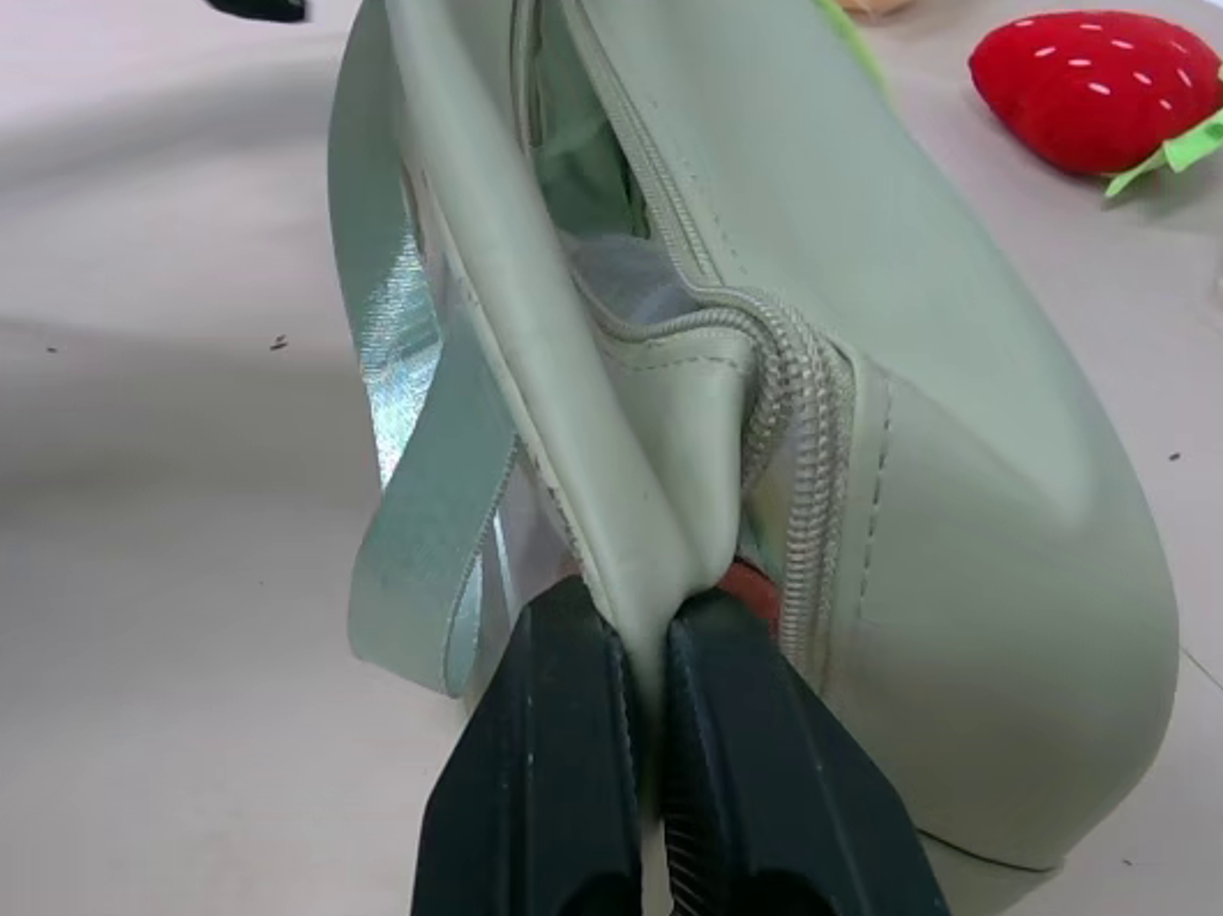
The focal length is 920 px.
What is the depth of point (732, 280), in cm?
10.7
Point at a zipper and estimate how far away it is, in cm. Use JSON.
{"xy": [801, 402], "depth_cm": 9.2}
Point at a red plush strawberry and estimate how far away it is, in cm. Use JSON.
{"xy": [1092, 86], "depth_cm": 39.0}
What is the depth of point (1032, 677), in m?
0.10
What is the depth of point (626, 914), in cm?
6.2
